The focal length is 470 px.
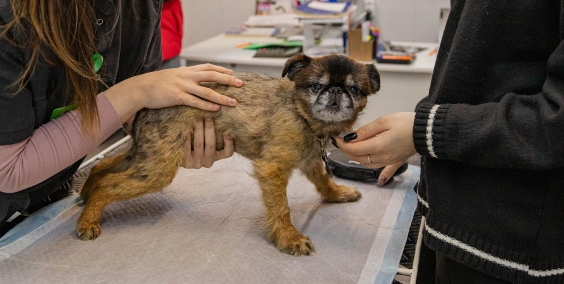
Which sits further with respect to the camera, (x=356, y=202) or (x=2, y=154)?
(x=356, y=202)

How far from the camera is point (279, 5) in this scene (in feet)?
13.6

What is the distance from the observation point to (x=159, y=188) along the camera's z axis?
58.7 inches

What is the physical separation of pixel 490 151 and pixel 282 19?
3104mm

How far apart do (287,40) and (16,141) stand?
2554mm

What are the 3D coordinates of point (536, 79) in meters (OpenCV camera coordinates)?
(0.57, -0.14, 1.06)

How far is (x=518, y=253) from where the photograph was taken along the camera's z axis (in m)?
1.11

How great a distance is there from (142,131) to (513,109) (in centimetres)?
106

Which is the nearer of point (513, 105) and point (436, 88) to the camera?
point (513, 105)

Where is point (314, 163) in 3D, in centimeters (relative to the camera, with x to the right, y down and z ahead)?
(11, 7, 159)

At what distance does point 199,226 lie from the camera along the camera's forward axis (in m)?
1.47

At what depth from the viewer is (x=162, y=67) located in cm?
257

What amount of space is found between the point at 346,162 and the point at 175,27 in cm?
169

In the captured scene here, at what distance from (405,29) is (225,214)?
276 centimetres

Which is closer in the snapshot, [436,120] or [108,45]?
[436,120]

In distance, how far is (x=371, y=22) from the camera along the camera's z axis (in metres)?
3.82

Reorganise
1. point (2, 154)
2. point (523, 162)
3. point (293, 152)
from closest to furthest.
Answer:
point (523, 162)
point (2, 154)
point (293, 152)

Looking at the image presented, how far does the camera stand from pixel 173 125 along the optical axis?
1490mm

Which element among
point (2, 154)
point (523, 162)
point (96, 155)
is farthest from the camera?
point (96, 155)

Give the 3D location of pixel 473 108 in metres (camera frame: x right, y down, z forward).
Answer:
(0.43, -0.08, 1.06)

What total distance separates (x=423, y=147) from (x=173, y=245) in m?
0.74

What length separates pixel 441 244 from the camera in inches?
46.2

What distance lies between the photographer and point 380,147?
1.22 metres
